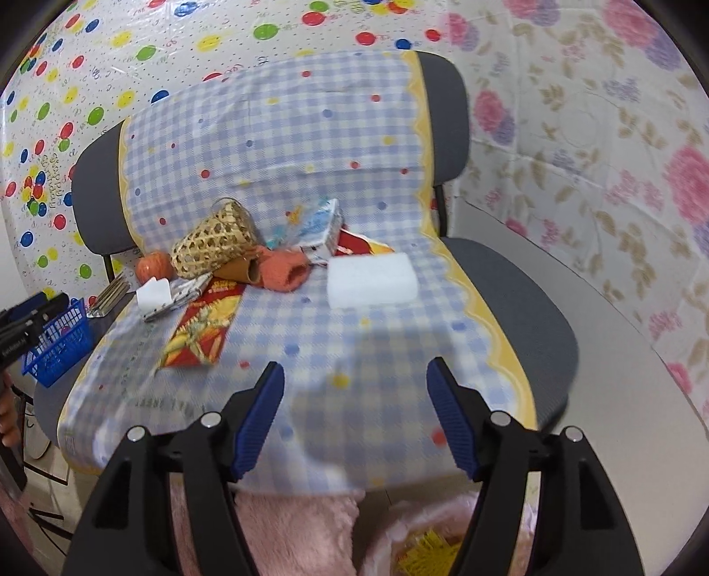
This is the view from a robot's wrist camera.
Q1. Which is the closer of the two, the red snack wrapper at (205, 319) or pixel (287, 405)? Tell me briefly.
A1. Should be pixel (287, 405).

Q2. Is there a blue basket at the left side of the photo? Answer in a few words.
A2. Yes, there is.

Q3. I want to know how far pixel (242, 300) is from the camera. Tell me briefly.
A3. The camera is 327 millimeters from pixel (242, 300).

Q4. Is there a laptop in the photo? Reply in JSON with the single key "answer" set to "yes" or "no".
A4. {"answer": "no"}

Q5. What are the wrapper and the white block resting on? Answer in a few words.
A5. A blue and white checked cloth

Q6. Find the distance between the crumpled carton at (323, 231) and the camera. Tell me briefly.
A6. Approximately 372 millimeters.

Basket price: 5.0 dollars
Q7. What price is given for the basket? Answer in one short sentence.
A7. The basket's price is 5.0 dollars.

